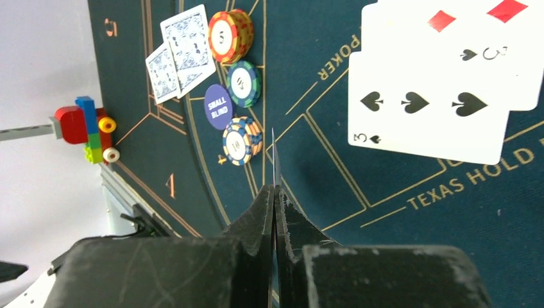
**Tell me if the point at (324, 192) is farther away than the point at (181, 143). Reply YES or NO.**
NO

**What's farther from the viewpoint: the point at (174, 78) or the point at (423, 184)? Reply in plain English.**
The point at (174, 78), it's more distant.

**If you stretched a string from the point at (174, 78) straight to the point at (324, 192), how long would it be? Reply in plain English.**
23.5 cm or so.

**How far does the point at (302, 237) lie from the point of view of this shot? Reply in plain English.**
Somewhere near 8.0 cm.

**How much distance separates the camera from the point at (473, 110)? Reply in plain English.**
The depth is 14.7 cm.

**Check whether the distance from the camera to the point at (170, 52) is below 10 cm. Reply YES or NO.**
NO

